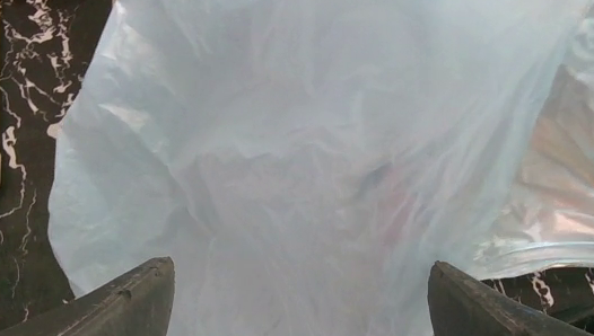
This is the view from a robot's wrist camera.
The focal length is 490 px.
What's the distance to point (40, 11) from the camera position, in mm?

~634 millimetres

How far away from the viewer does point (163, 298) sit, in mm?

~138 millimetres

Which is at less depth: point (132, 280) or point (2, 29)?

Point (132, 280)

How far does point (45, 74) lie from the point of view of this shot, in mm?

~597 millimetres

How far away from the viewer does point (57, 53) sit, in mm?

~614 millimetres

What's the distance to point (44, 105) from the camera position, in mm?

~578 millimetres

